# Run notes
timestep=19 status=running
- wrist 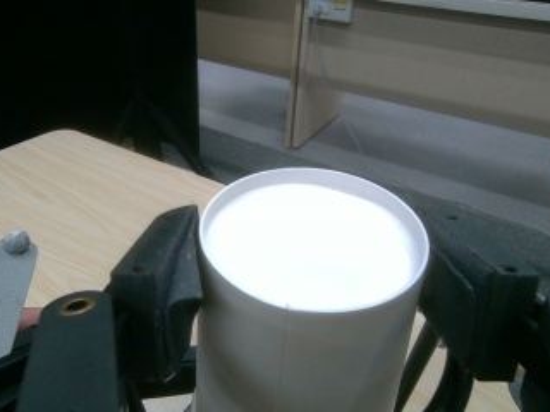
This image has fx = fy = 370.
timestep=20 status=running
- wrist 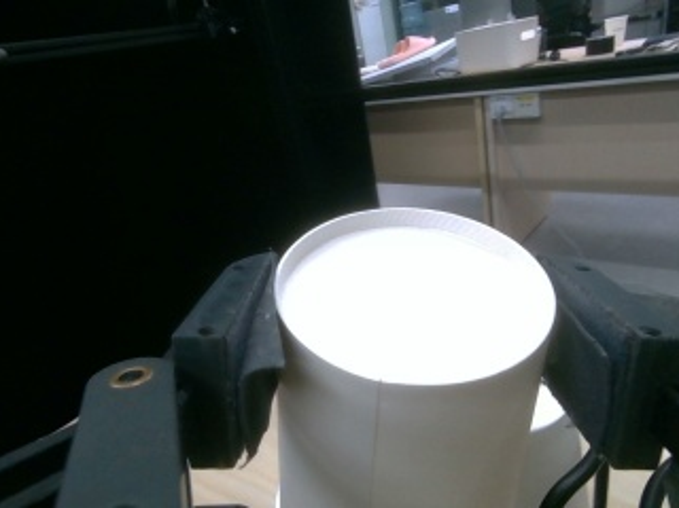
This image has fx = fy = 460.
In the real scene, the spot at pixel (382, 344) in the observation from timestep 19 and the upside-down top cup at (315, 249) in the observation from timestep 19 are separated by 24 millimeters, point to point.
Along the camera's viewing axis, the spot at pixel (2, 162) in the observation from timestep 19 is 384 millimeters out.
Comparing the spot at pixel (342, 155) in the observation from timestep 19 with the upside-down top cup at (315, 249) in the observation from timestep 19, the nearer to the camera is the upside-down top cup at (315, 249) in the observation from timestep 19.
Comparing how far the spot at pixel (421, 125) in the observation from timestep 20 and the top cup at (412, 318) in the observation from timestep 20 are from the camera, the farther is the spot at pixel (421, 125) in the observation from timestep 20.
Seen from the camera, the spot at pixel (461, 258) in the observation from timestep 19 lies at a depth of 75 millimeters.
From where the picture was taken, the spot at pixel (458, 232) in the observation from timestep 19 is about 81 millimeters away.
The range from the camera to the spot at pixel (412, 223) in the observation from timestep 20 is 109 millimeters.
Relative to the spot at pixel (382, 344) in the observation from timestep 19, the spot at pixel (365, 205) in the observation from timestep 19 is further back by 22 millimeters.
